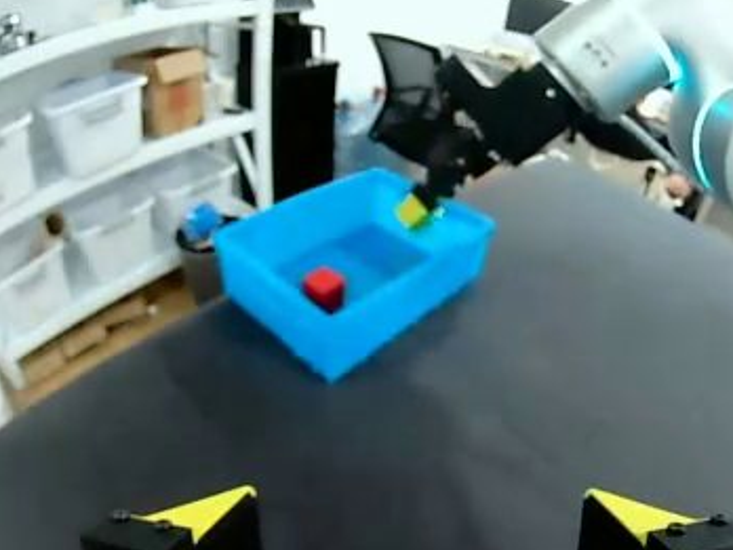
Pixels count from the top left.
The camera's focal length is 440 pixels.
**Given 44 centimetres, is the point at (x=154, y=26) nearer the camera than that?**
No.

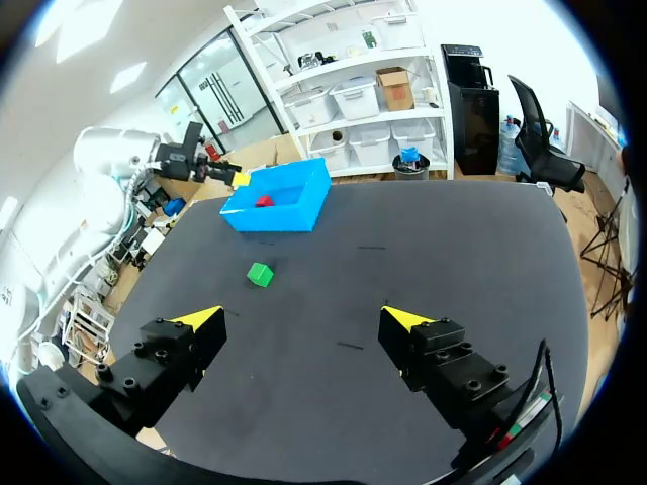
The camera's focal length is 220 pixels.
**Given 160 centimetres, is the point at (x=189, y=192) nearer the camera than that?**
No.

